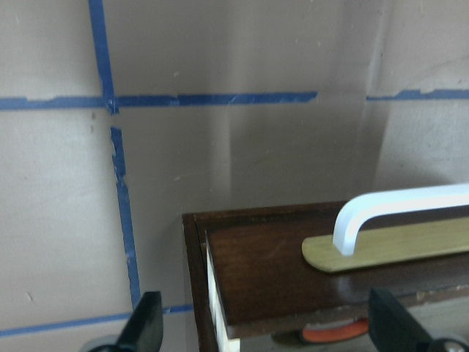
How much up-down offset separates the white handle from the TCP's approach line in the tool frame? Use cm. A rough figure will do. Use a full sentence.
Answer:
In the wrist view, the vertical jog that puts the tool tip in line with the white handle is 3cm up.
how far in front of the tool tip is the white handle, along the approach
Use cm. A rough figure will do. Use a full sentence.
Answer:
The white handle lies ahead of the gripper tips, along the gripper axis, by 7cm.
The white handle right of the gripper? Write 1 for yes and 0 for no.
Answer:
1
